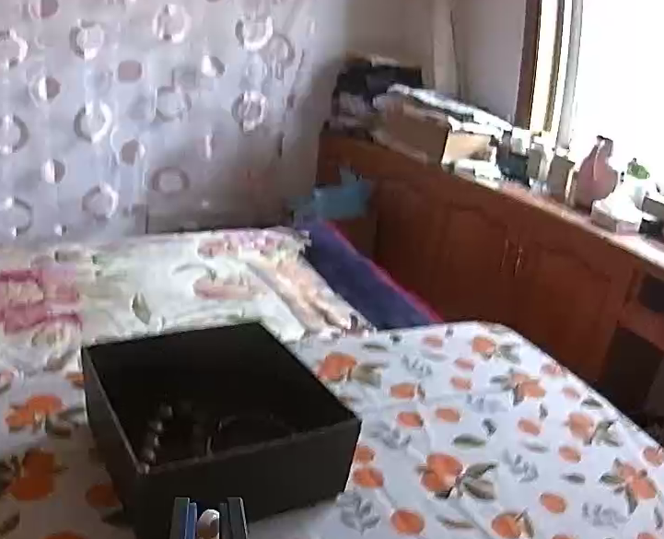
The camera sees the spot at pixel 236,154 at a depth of 225.2 centimeters.
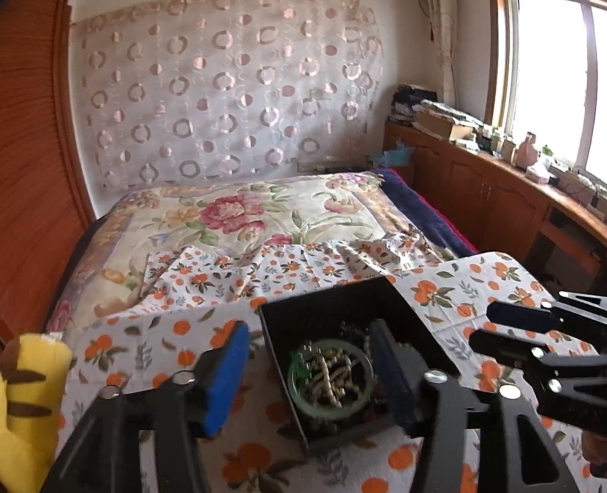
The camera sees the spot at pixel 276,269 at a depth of 75.8 centimeters.
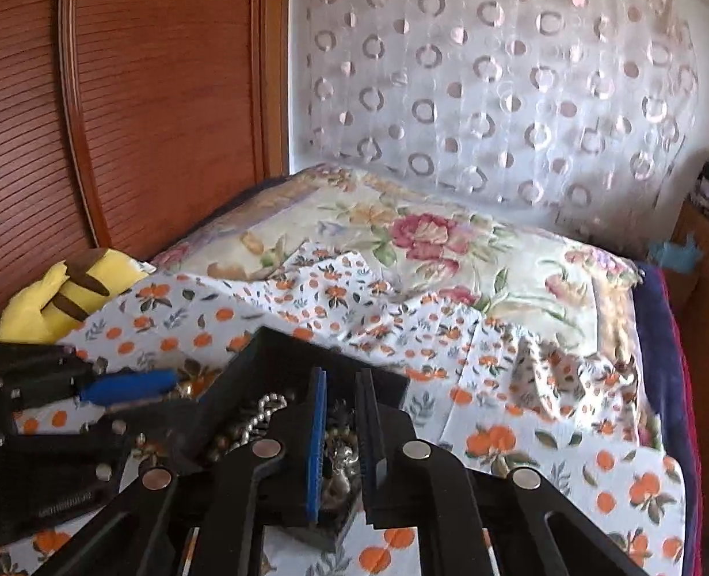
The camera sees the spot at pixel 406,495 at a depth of 7.1 centimeters.
